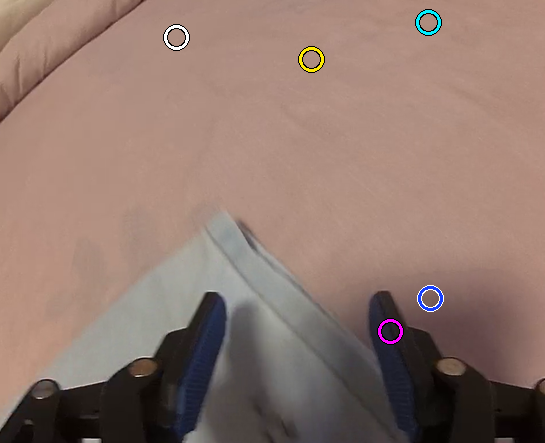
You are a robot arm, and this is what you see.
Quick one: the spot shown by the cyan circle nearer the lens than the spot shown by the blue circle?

no

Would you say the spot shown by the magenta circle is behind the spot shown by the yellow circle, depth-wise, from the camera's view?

no

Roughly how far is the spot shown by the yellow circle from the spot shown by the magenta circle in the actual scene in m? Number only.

0.232

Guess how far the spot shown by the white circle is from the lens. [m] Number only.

0.357

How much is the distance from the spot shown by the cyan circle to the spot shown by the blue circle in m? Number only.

0.229

